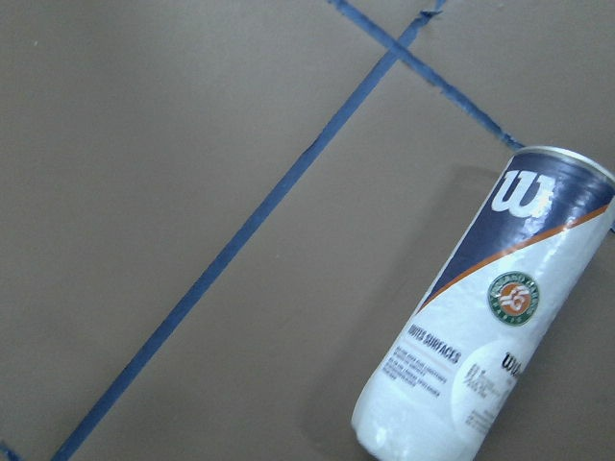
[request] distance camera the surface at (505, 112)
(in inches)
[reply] That's 13.6 in.
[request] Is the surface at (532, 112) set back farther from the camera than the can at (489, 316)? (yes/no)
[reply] yes
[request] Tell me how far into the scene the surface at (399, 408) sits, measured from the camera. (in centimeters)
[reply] 26.6 cm or so.
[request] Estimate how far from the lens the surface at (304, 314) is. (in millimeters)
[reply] Roughly 328 mm from the viewpoint.
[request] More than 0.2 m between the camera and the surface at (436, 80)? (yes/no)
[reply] yes
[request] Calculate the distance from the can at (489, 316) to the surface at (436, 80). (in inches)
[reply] roughly 7.4 in
